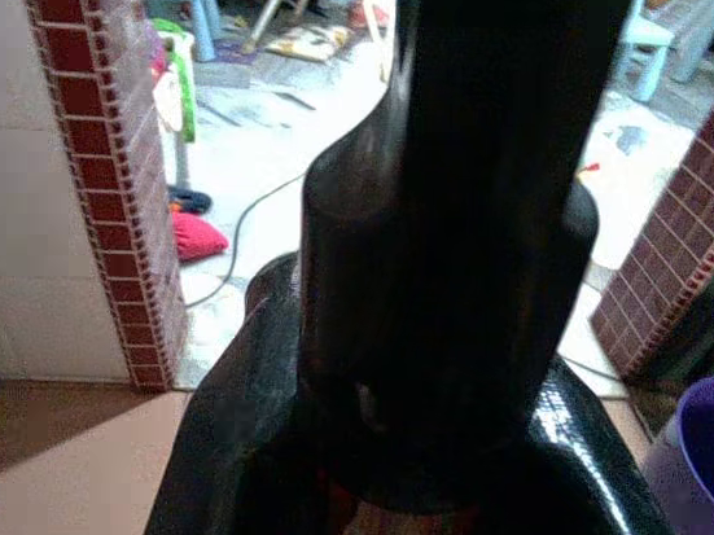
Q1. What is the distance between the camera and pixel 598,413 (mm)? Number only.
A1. 64

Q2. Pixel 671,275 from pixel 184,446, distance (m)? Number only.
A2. 1.05

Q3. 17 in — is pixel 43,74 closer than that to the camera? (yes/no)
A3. no

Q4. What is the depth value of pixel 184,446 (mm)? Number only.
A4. 60

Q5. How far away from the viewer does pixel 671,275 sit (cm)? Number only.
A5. 94

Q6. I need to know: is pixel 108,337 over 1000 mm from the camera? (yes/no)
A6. no

